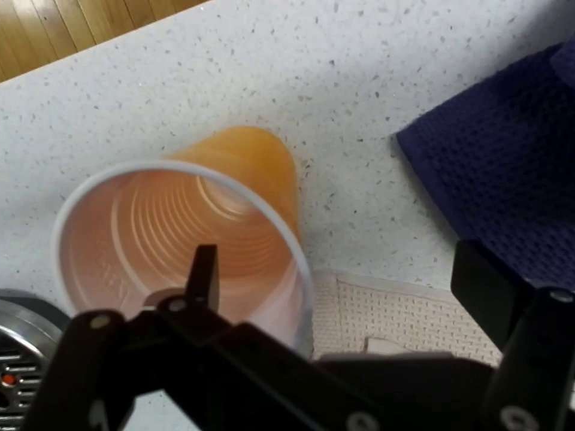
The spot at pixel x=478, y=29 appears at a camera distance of 8.5 inches.
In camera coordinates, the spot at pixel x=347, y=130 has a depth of 9.5 inches.
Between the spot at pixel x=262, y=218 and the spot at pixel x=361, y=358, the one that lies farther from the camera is the spot at pixel x=262, y=218.
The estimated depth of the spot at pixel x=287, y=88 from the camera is 9.3 inches.
